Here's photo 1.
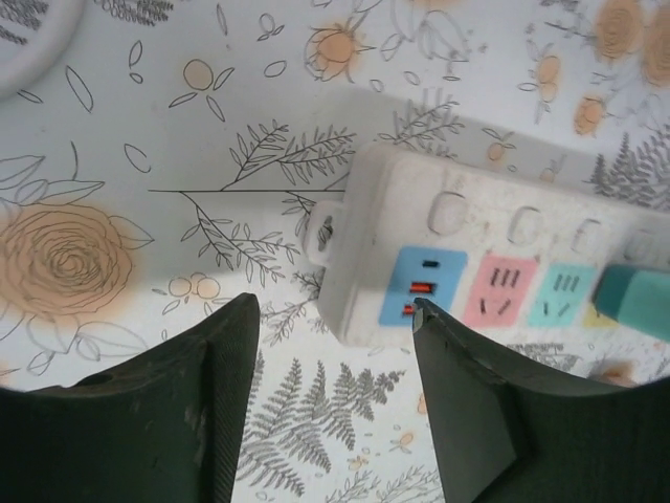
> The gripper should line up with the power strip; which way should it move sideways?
right
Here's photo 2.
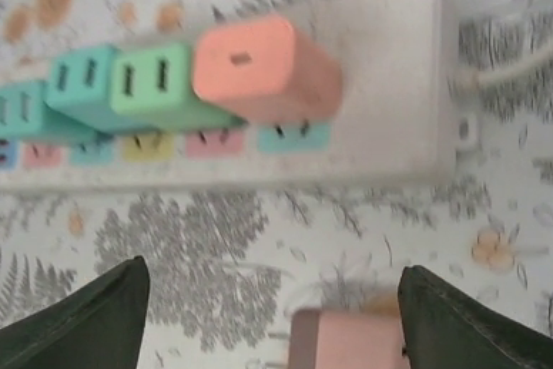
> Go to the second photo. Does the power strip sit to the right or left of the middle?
right
